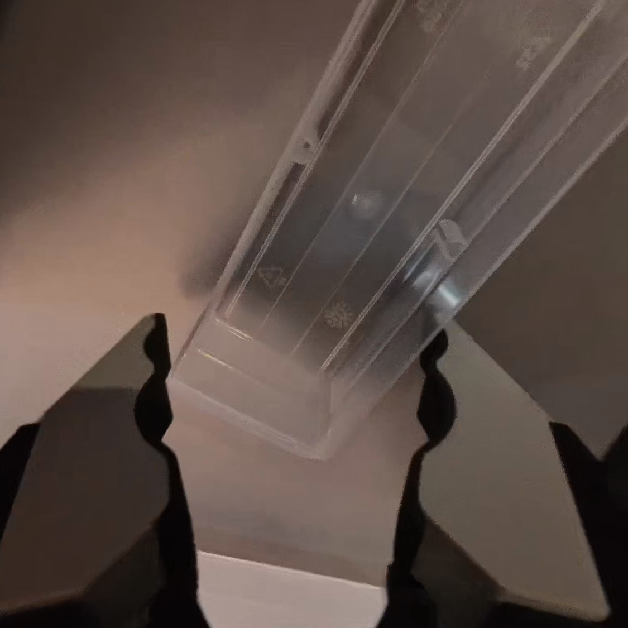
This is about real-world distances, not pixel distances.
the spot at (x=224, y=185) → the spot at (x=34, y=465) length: 0.096 meters
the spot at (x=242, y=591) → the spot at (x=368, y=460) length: 0.114 meters
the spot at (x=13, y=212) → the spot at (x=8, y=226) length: 0.006 meters
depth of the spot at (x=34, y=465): 0.075 meters
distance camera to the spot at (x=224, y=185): 0.142 meters
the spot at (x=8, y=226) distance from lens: 0.151 meters
